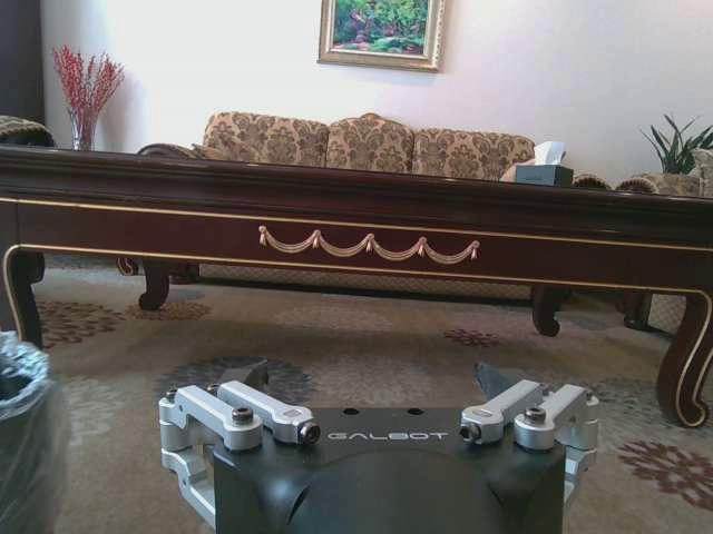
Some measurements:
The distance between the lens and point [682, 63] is 283.6 centimeters.
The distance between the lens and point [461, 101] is 287.2 centimeters.
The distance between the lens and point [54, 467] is 40.8 centimeters.
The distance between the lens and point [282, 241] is 89.3 centimeters.
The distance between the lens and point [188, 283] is 211.4 centimeters.
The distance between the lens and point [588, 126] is 288.7 centimeters.
